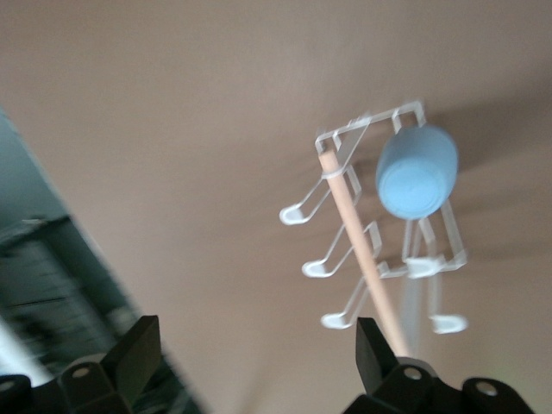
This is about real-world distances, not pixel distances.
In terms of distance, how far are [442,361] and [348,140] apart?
40.2 centimetres

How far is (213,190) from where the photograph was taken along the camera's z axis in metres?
0.560

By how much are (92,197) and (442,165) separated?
0.670m

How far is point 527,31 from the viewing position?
32.0cm

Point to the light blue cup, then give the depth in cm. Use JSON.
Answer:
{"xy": [417, 170], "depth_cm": 25.6}

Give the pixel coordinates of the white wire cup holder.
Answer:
(340, 139)

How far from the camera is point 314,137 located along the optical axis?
0.451m

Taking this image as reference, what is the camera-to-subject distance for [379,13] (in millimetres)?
358

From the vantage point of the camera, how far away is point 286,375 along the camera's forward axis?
2.367ft

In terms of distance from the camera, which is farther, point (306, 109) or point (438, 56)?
point (306, 109)

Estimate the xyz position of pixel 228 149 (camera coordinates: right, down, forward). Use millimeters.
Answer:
(-76, -93, 512)

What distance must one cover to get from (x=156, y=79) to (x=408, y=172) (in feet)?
1.347

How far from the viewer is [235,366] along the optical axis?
77.7cm

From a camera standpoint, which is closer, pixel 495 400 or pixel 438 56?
pixel 495 400

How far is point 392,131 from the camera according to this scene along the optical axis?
407 mm

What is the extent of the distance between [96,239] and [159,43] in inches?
18.90

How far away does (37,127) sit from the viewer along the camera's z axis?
652mm

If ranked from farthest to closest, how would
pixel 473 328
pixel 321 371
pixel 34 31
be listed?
pixel 321 371, pixel 34 31, pixel 473 328

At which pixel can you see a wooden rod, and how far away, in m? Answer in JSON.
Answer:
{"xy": [353, 216], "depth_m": 0.288}

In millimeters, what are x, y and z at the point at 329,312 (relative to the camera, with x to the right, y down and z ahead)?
(90, 180, 590)
